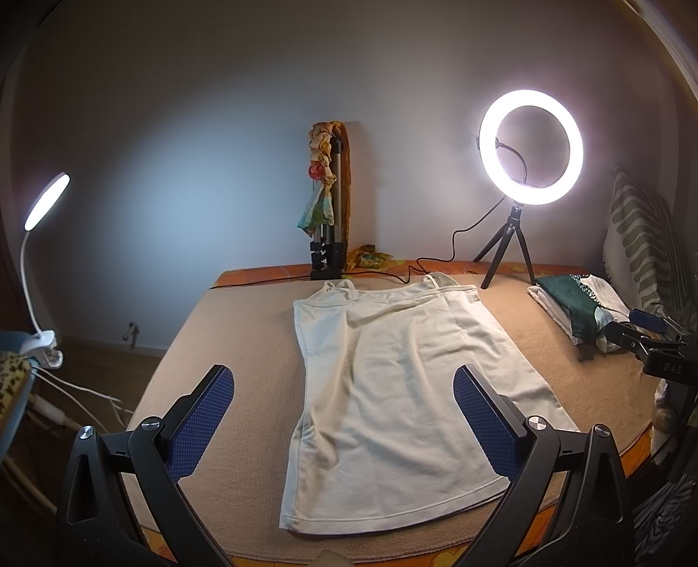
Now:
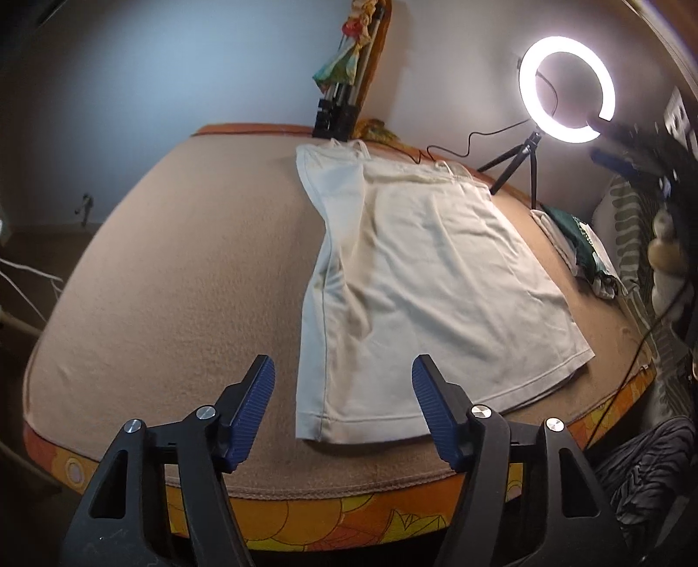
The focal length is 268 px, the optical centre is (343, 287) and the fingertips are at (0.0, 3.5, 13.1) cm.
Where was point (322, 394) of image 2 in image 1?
[293, 505]
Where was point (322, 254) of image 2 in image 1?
[304, 410]
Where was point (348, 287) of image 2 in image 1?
[320, 434]
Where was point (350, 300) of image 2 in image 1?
[319, 445]
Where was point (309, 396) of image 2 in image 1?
[287, 506]
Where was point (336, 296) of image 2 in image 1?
[308, 444]
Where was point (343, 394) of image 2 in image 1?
[311, 505]
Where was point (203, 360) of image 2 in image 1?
[228, 481]
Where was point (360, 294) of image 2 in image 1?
[330, 438]
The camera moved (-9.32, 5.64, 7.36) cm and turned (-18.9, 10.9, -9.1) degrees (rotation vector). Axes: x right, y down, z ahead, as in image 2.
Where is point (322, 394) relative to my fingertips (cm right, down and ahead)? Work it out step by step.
In image 1: (293, 505)
Lens distortion: too large to triangulate
Depth ≈ 13.6 cm
Right of the camera ≈ -1.1 cm
Down from the camera ≈ 5.8 cm
Offset = (right, down, depth) − fingertips = (-1.1, 5.8, 13.6) − (0.0, 3.5, 13.1) = (-1.1, 2.3, 0.5) cm
Between the fingers? no
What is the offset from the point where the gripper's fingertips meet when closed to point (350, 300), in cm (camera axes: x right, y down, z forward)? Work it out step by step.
In image 1: (319, 445)
Lens distortion: too large to triangulate
Depth ≈ 18.3 cm
Right of the camera = (x − centre x) × depth / focal length = (350 − 343) × 18.3 / 268 = 0.5 cm
Down from the camera = (y − centre y) × depth / focal length = (300 − 287) × 18.3 / 268 = 0.9 cm
Offset = (right, down, depth) − fingertips = (0.5, 0.9, 18.3) − (0.0, 3.5, 13.1) = (0.5, -2.6, 5.2) cm
Between the fingers? no
